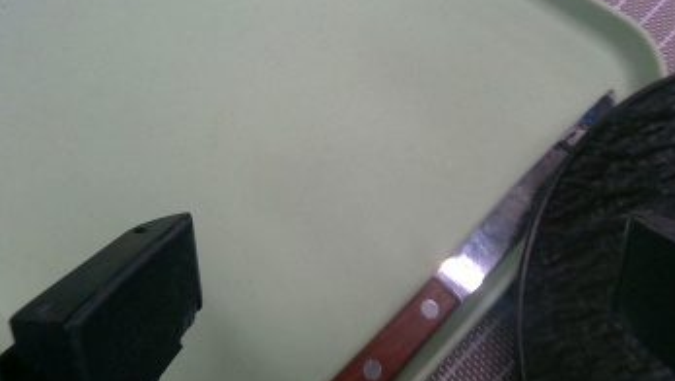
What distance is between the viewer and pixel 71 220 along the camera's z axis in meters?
0.181

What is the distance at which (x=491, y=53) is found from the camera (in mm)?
181

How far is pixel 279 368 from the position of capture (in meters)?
0.149

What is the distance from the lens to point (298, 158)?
0.177m

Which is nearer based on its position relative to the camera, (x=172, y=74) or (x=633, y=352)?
(x=633, y=352)

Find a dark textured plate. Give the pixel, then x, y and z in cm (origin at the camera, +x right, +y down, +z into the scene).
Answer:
(637, 191), at (10.2, 0.0, 13.7)

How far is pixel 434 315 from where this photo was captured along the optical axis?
0.137 metres

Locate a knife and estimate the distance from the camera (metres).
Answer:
(411,323), 0.137 metres

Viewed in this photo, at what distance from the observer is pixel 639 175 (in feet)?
0.452

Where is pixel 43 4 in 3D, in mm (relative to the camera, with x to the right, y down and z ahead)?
(-149, -95, 227)

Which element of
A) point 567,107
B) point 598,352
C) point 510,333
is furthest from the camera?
point 567,107

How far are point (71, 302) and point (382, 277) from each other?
109 millimetres

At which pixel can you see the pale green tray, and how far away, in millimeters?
(248, 115), 187 millimeters

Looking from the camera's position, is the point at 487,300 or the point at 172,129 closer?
the point at 487,300

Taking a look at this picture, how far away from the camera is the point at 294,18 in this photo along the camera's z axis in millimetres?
202

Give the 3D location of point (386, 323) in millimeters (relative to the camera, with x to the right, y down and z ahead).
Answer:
(17, 45, 141)

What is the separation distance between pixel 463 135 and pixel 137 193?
13.7cm

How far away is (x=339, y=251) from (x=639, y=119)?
0.116m

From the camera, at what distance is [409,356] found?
0.136 m

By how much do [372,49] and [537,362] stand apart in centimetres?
14.1
